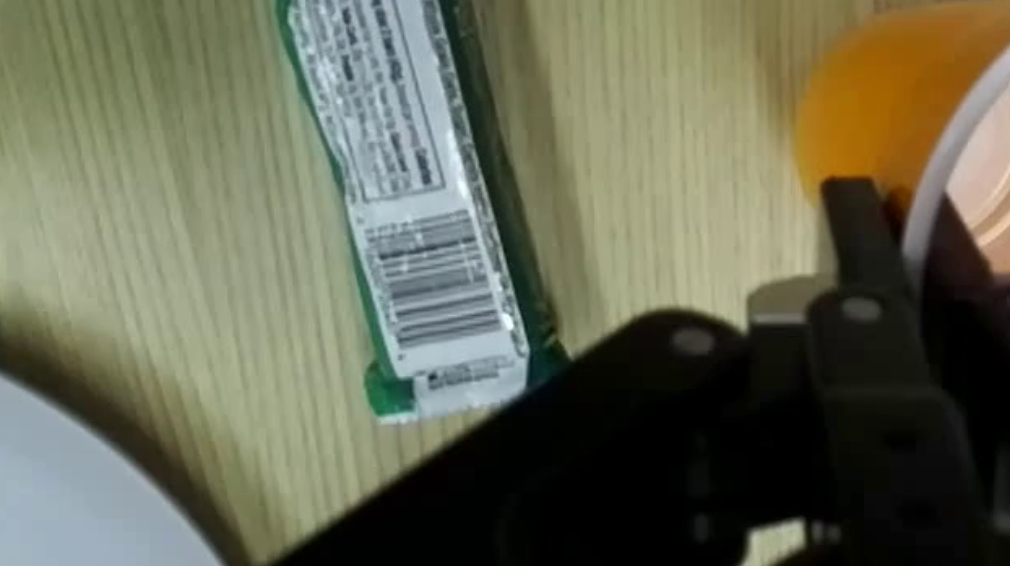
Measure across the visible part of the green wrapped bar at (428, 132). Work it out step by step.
True size ≈ 4.0 cm
Endpoints: (329, 157), (498, 116)
Size in the image = √((498 - 329)² + (157 - 116)²) = 174 px
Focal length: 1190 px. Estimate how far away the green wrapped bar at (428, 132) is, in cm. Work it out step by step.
Depth = focal length · true size / size in the image = 1190 · 4.0 / 174 = 27.4 cm
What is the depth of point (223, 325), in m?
0.31
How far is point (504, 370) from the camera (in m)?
0.29
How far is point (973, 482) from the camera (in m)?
0.09
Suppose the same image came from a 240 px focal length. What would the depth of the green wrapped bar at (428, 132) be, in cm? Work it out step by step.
Depth = focal length · true size / size in the image = 240 · 4.0 / 174 = 5.5 cm
